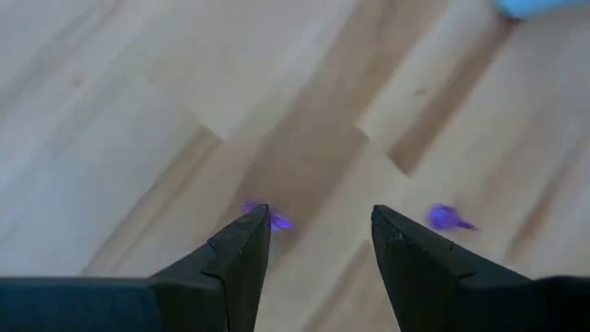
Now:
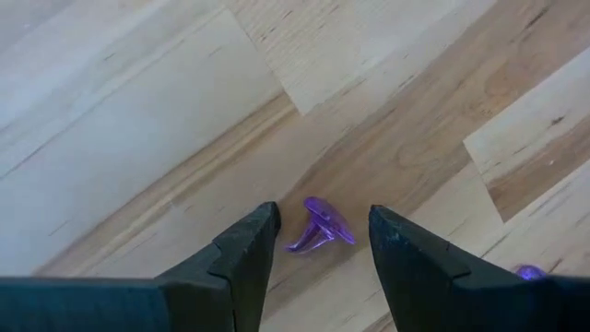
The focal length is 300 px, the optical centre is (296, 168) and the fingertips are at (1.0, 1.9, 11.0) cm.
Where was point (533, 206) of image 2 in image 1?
[425, 160]
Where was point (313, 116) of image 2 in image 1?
[234, 138]
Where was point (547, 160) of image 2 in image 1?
[423, 123]
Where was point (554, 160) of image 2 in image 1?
[428, 122]
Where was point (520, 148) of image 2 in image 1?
[400, 119]
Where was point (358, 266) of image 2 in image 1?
[306, 246]
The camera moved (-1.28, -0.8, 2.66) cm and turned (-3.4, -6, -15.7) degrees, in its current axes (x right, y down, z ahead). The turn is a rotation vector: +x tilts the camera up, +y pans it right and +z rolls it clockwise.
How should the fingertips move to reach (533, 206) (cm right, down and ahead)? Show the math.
Same point in image 1: (425, 160)
Lens distortion: small
Without the rotation = (425, 160) rotated by (3.4, 6, 15.7) degrees = (463, 183)
Parallax in x = 463 - 533 = -70 px
Pixels from centre = 463 - 296 = 167 px
Depth = (focal length × move right - pixels from centre × move ahead) / parallax = (300 × (-1.28) - 167 × 2.66) / (-70) = (-384 - 444.22) / (-70) = -828.22 / (-70) = 11.8 cm
Right of the camera = (x - centre x) × depth / focal length = (533 - 296) × 11.8 / 300 = 9.3 cm
Down from the camera = (y - centre y) × depth / focal length = (206 - 168) × 11.8 / 300 = 1.5 cm
From the fingertips = (right, down, depth) - fingertips = (9.3, 1.5, 11.8) - (1.0, 1.9, 11.0) = (8.3, -0.4, 0.8) cm
Would closing now pinch that exact spot? no
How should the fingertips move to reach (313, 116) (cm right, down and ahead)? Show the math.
Same point in image 1: (234, 138)
Lens distortion: small
Without the rotation = (234, 138) rotated by (3.4, 6, 15.7) degrees = (278, 109)
Parallax in x = 278 - 313 = -35 px
Pixels from centre = 278 - 296 = -18 px
Depth = (focal length × move right - pixels from centre × move ahead) / parallax = (300 × (-1.28) - (-18) × 2.66) / (-35) = (-384 - (-47.88)) / (-35) = -336.12 / (-35) = 9.6 cm
Right of the camera = (x - centre x) × depth / focal length = (313 - 296) × 9.6 / 300 = 0.5 cm
Down from the camera = (y - centre y) × depth / focal length = (116 - 168) × 9.6 / 300 = -1.7 cm
From the fingertips = (right, down, depth) - fingertips = (0.5, -1.7, 9.6) - (1.0, 1.9, 11.0) = (-0.5, -3.6, -1.4) cm
Would closing now pinch that exact spot? no
